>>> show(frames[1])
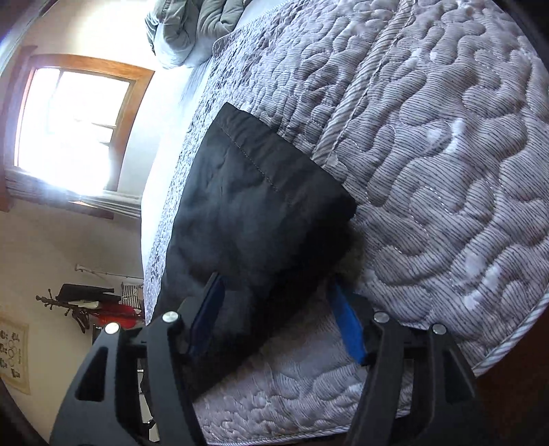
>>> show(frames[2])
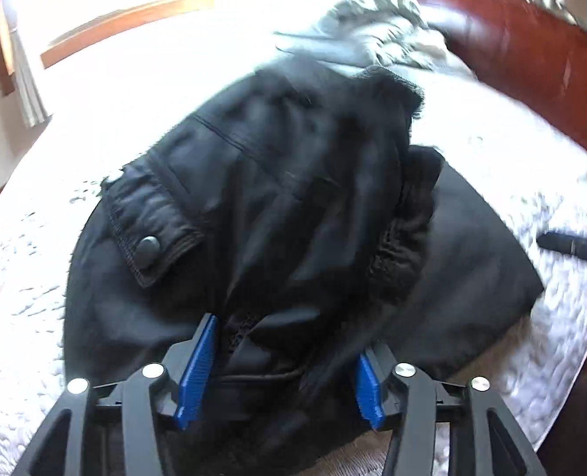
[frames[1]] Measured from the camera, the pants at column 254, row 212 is 13.1 centimeters away.
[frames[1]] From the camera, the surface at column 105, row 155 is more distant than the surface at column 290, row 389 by 149.3 centimeters.
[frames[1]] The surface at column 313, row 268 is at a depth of 12.0 centimeters.
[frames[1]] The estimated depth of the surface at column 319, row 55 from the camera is 13.6 centimeters.
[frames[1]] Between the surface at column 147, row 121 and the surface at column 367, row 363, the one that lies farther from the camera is the surface at column 147, row 121.
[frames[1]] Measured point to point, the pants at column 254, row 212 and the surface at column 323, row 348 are 9.4 centimeters apart.
